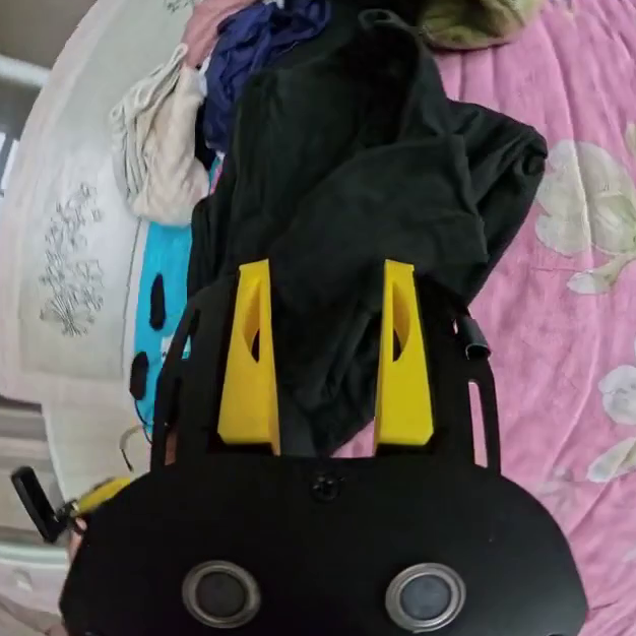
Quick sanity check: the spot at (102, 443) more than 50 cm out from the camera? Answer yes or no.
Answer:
Yes.
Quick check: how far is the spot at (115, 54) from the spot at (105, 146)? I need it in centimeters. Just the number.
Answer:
38.6
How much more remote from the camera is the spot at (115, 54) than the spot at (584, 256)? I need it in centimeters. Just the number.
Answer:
43.5
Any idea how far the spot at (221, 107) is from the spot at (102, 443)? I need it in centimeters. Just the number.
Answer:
139.1
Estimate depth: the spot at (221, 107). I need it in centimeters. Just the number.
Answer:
41.0
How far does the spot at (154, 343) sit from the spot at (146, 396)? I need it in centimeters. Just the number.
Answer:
21.5
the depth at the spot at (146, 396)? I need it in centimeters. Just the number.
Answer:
90.0
